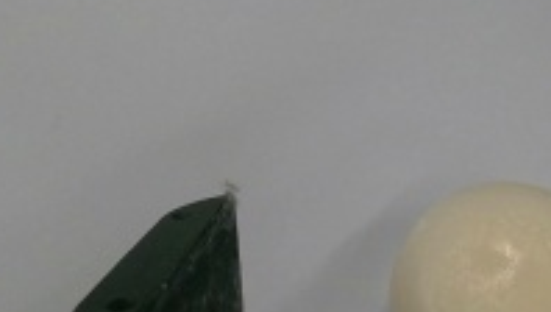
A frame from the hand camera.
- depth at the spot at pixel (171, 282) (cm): 7.7
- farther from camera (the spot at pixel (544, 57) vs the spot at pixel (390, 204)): spot at pixel (544, 57)
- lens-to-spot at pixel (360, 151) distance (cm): 21.9
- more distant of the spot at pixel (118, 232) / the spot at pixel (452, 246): spot at pixel (118, 232)
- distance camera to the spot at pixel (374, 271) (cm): 18.9
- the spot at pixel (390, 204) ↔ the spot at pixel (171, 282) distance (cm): 13.7
